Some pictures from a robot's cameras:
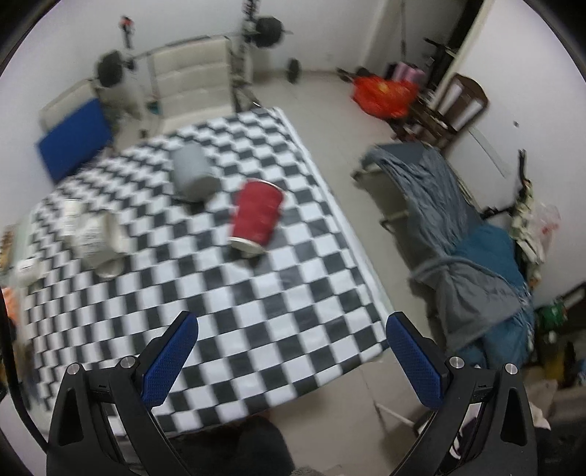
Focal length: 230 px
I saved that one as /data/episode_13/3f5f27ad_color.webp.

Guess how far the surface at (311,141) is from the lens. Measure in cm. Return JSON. {"result_cm": 164.4}
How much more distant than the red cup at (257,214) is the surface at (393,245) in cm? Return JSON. {"result_cm": 97.3}
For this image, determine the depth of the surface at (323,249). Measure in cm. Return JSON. {"result_cm": 43.7}
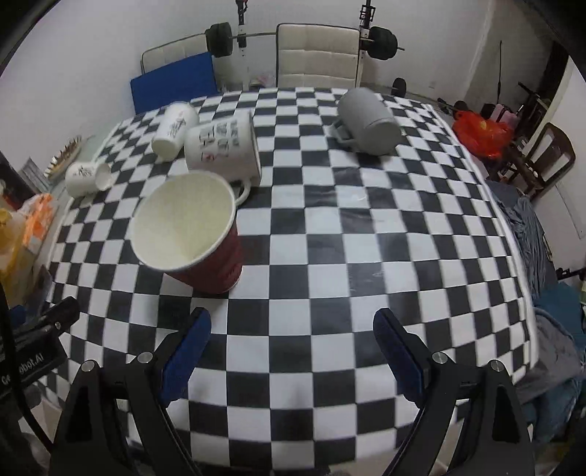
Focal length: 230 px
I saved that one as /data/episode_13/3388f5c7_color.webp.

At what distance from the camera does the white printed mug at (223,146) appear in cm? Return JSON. {"result_cm": 24.0}
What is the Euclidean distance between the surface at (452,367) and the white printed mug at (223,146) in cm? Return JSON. {"result_cm": 27.6}
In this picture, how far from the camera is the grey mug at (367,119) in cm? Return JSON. {"result_cm": 29.8}
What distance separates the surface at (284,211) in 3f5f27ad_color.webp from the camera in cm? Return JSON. {"result_cm": 45.9}
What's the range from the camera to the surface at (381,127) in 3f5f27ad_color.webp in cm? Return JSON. {"result_cm": 191.5}
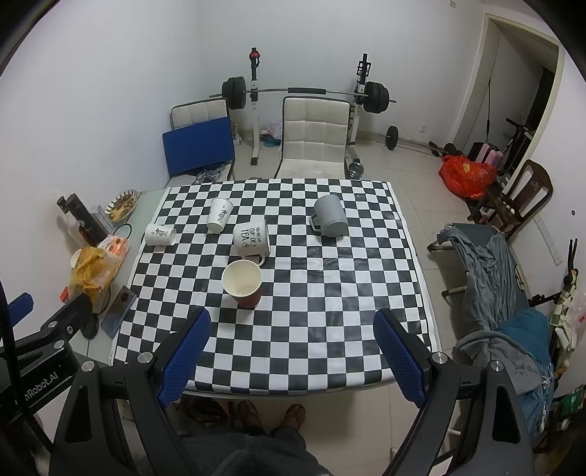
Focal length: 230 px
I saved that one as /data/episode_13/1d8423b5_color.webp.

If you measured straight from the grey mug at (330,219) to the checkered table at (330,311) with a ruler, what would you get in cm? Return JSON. {"result_cm": 24.9}
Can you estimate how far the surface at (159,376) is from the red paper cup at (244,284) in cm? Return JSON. {"result_cm": 42.2}
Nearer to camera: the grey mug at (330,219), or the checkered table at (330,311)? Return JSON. {"result": "checkered table"}
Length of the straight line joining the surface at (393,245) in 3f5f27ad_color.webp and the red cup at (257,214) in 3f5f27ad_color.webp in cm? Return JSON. {"result_cm": 120.1}
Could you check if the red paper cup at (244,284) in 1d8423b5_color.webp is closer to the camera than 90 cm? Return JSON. {"result": true}
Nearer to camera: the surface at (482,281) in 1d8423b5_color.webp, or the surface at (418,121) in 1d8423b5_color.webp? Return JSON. {"result": "surface at (482,281) in 1d8423b5_color.webp"}
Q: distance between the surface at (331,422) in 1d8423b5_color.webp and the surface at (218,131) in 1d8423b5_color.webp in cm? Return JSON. {"result_cm": 179.9}
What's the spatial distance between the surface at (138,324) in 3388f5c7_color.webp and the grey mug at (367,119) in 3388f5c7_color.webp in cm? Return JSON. {"result_cm": 41.8}
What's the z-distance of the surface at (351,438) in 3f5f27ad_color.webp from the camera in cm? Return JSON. {"result_cm": 80.4}
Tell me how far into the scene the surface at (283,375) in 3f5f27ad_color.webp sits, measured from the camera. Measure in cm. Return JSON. {"result_cm": 32.7}
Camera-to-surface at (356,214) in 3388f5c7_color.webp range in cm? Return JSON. {"result_cm": 28.9}
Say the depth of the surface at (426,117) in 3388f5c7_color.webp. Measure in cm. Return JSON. {"result_cm": 45.3}
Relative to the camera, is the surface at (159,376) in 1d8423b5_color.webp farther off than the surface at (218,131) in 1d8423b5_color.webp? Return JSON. {"result": false}
